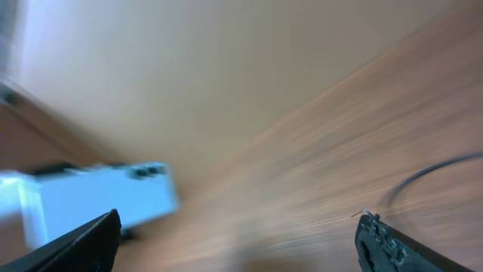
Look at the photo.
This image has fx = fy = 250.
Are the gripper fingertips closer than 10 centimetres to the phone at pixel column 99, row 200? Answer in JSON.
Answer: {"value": false}
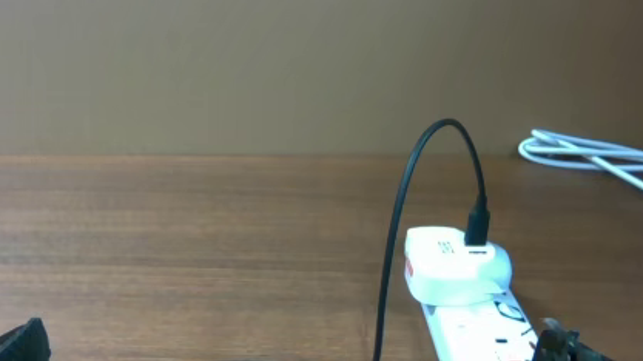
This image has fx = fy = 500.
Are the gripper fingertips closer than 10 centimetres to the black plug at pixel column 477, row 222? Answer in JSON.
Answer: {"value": false}
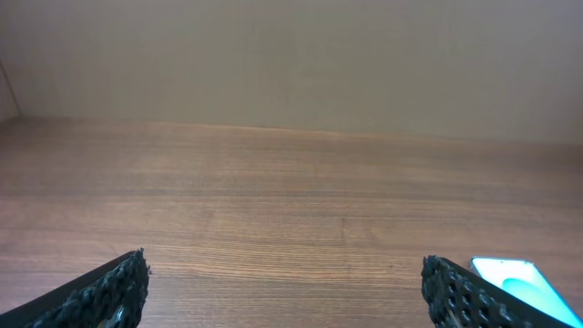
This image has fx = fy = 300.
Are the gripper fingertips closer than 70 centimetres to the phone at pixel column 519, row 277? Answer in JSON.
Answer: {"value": true}
